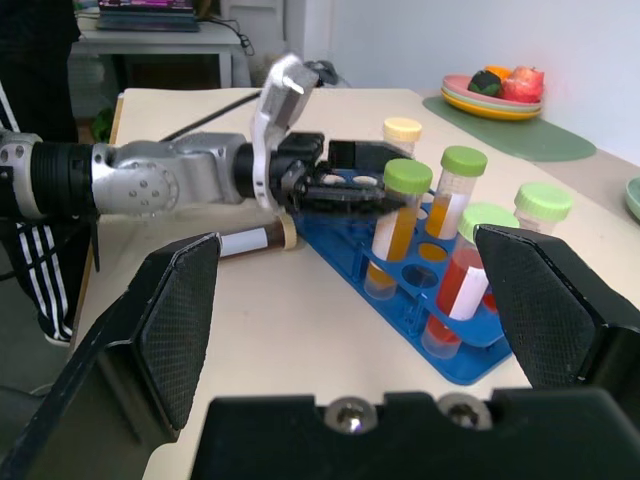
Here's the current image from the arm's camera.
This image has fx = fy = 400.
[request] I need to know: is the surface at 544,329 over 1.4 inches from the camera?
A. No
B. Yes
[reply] B
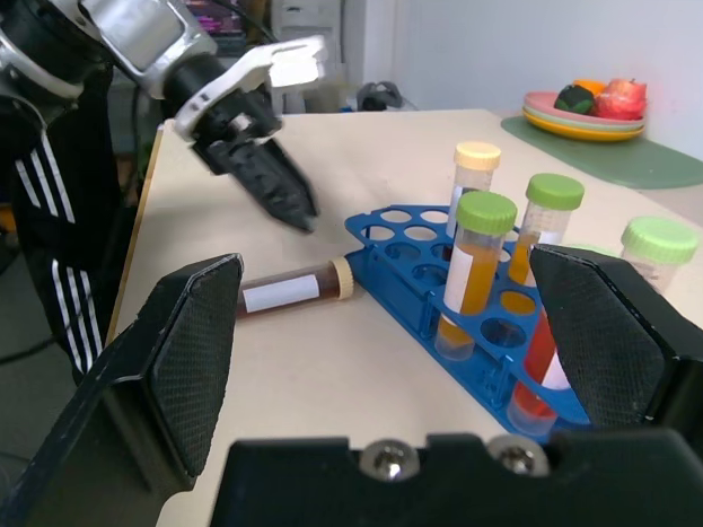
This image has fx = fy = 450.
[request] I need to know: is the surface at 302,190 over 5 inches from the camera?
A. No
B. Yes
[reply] B
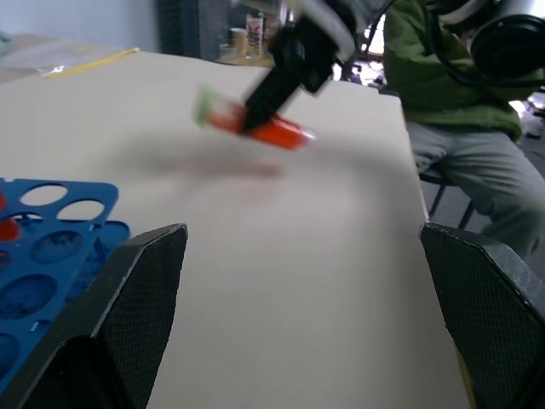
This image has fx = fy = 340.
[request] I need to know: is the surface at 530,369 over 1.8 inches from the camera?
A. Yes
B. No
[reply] A
